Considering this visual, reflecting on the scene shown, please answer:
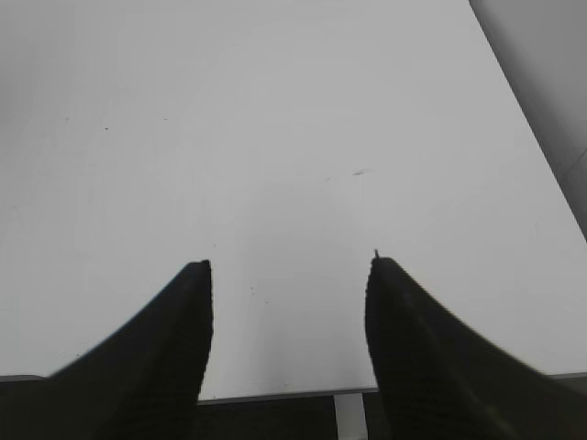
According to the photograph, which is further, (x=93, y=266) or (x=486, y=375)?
(x=93, y=266)

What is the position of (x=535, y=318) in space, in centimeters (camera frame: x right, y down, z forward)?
(15.1, 7.2, 28.5)

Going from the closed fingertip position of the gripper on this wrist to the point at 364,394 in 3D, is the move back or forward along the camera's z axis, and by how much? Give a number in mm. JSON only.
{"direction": "forward", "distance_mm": 148}

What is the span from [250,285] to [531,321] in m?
0.180

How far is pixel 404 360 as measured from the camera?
90 mm

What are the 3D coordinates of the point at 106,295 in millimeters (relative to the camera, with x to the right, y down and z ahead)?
(-125, 61, 300)

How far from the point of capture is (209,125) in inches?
14.41

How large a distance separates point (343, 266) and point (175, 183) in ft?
0.460

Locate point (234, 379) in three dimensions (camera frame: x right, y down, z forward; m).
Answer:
(-0.037, 0.106, 0.272)

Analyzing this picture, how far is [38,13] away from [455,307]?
17.58 inches

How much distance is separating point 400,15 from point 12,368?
1.365 ft

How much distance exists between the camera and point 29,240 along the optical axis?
0.319 meters

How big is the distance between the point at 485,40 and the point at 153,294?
353 mm

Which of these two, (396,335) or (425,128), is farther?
(425,128)

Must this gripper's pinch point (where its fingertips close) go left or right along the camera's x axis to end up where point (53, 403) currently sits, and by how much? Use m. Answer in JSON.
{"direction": "left", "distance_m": 0.032}

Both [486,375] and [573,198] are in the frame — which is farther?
[573,198]

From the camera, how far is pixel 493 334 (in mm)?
281

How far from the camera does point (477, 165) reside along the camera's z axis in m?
0.344

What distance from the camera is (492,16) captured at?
1.410 ft

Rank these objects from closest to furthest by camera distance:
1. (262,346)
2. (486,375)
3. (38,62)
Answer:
(486,375) < (262,346) < (38,62)

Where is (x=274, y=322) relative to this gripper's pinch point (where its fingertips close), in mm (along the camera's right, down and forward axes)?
(-12, 51, 168)

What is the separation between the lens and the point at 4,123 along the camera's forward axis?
1.211ft

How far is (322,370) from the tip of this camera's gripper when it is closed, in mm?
172

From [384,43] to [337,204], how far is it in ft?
0.567

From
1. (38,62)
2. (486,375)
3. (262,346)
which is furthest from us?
(38,62)

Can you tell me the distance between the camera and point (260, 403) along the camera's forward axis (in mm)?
267

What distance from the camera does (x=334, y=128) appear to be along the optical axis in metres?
0.363
